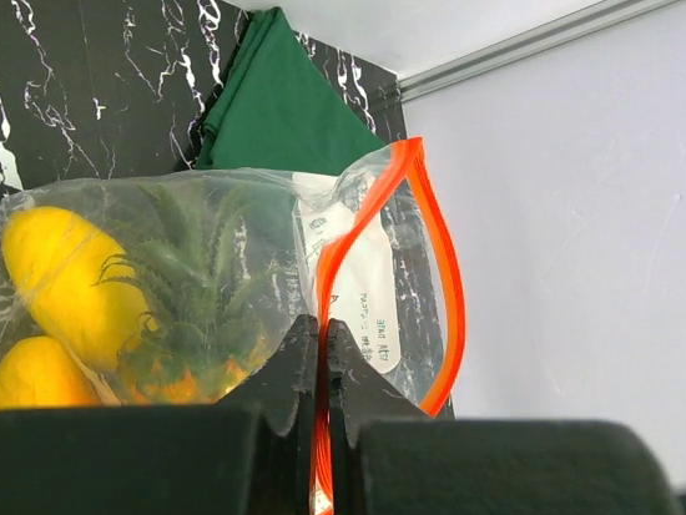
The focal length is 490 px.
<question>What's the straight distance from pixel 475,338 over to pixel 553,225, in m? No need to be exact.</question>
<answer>Roughly 0.21m.</answer>
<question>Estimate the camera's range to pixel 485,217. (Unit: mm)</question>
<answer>The camera is 763mm from pixel 485,217.</answer>
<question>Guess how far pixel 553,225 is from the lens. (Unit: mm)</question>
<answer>About 710mm from the camera.</answer>
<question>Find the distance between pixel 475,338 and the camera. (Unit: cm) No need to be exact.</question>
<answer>Close to 79cm.</answer>
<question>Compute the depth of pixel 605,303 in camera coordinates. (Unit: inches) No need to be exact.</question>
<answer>I'd estimate 27in.</answer>
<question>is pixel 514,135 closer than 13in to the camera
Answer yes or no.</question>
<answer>No</answer>
